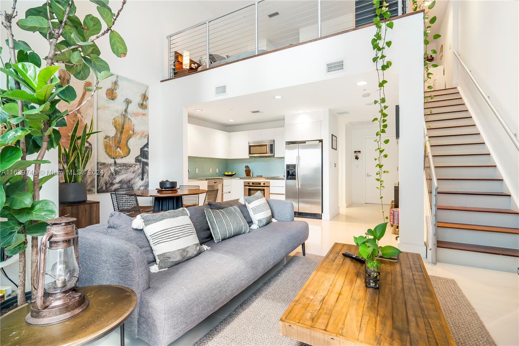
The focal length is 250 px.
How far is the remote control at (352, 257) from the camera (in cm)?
196.0
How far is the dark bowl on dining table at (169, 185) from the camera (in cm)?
364.5
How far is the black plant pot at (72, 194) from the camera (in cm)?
297.7
